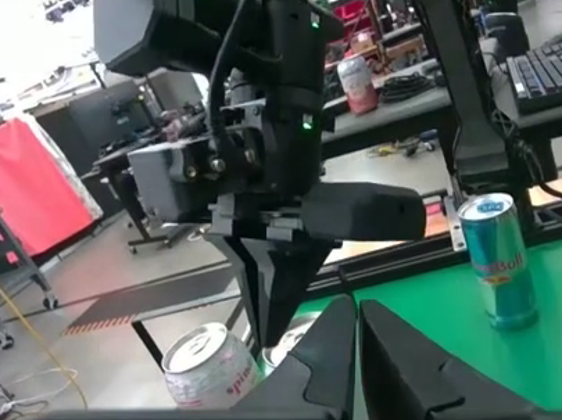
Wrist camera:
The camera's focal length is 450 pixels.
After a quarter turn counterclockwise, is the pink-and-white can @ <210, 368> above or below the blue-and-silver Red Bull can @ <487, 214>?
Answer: below
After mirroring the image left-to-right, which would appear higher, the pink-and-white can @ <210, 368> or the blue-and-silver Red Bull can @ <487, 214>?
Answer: the blue-and-silver Red Bull can
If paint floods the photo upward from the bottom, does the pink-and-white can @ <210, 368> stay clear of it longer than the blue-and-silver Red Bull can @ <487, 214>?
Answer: no
